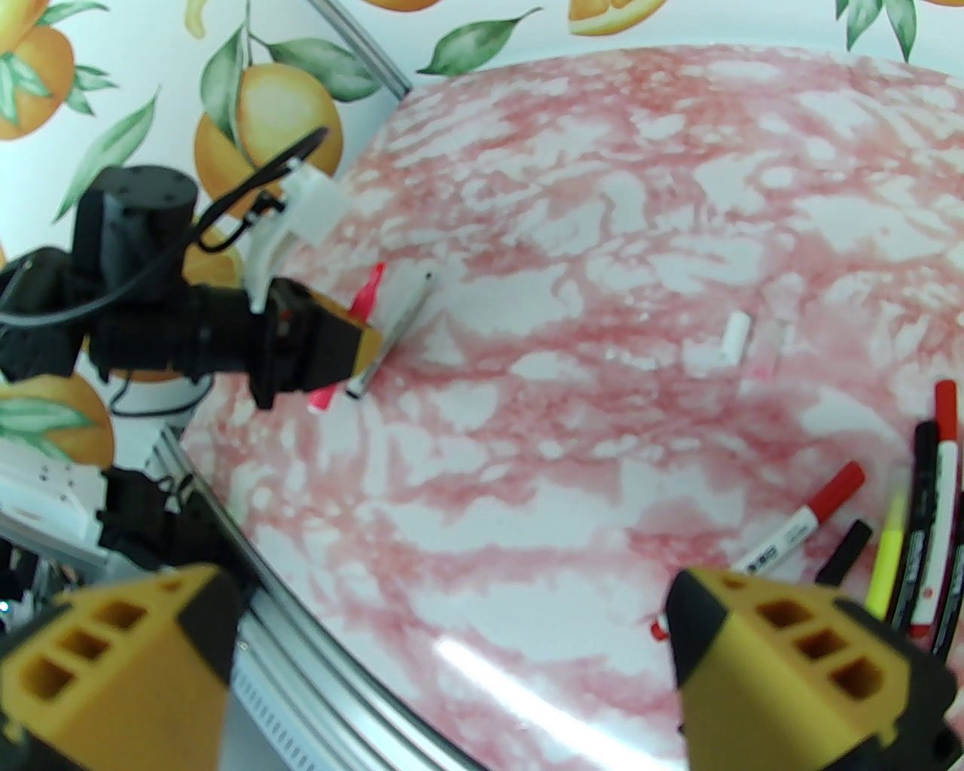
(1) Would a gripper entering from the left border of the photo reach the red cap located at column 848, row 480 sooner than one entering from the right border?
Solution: No.
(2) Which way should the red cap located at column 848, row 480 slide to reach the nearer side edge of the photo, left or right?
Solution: Right.
